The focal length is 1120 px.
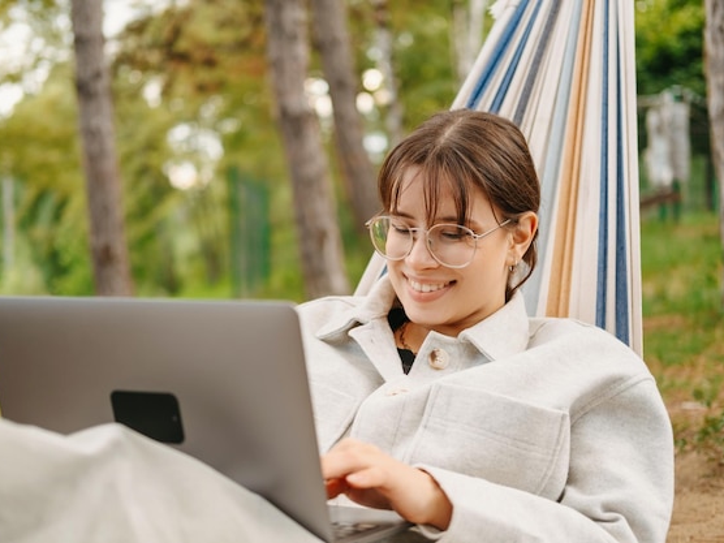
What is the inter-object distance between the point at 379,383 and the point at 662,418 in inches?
19.3

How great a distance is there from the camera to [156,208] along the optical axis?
19109 millimetres

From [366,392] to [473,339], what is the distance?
0.22m

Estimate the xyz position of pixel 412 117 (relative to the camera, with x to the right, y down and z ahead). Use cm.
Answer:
(79, -241, 1759)

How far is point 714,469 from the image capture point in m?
2.95

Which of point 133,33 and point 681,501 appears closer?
point 681,501

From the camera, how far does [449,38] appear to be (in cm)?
1834

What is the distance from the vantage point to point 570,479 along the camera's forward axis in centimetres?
168

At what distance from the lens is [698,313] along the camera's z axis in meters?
5.33

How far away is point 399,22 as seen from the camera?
514 inches

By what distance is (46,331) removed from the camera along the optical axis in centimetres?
148

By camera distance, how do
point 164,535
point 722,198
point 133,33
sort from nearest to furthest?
point 164,535, point 722,198, point 133,33

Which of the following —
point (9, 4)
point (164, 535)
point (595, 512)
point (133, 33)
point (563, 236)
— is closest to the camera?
point (164, 535)

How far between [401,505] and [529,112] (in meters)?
1.43

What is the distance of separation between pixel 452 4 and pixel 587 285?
1388cm

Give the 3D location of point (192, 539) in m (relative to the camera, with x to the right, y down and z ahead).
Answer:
(-0.19, 0.30, 1.27)

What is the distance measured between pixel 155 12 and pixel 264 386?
33.8ft

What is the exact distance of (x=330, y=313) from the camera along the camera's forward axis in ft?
7.02

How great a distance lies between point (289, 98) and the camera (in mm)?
7812

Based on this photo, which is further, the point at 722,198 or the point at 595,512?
the point at 722,198

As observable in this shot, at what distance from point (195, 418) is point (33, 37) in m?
10.2

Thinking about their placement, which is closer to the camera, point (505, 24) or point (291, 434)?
point (291, 434)

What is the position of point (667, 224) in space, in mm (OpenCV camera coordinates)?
(2922, -449, 10739)
